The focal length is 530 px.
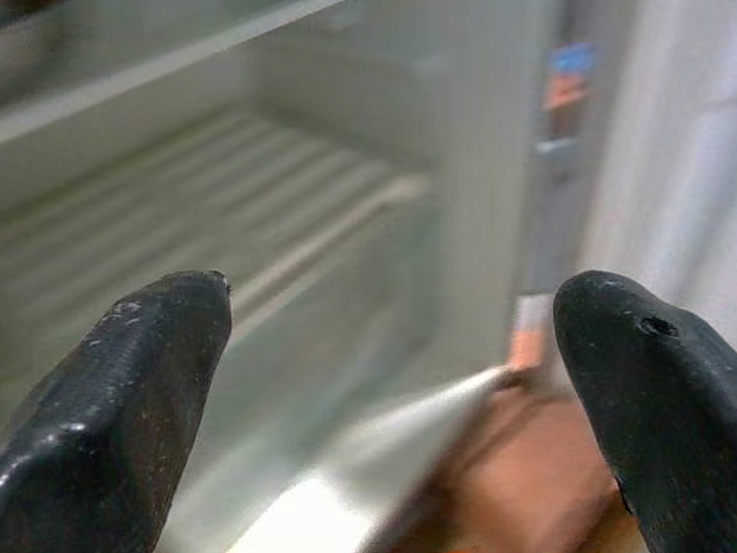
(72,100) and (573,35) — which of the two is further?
(573,35)

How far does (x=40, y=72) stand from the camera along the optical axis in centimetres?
20.8

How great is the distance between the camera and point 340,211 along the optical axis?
422 mm

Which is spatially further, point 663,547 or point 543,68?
point 543,68

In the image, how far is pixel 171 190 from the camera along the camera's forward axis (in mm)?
454

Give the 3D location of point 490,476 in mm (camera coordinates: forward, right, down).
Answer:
(583, 136, 222)

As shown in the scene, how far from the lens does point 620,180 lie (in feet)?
1.236

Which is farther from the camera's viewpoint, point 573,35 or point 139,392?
point 573,35

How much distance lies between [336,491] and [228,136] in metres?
0.368

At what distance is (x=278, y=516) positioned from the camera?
0.497 meters

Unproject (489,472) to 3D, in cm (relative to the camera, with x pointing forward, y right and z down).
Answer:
(58.6, 13.5, 21.9)

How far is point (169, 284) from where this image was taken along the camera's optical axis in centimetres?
8.6

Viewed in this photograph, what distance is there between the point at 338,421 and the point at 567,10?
411mm

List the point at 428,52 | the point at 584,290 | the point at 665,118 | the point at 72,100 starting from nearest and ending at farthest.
1. the point at 584,290
2. the point at 72,100
3. the point at 665,118
4. the point at 428,52

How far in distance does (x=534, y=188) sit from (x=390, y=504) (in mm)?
326

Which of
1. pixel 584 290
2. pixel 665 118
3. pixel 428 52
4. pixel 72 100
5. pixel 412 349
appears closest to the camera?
pixel 584 290

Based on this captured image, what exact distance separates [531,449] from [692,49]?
44.3cm

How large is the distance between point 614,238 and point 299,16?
0.927 feet

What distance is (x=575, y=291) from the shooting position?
3.79 inches

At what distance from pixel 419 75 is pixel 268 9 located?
190 millimetres

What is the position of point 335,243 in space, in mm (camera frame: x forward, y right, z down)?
(399, -25, -25)

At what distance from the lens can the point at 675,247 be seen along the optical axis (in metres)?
0.387

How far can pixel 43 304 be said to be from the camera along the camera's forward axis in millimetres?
368
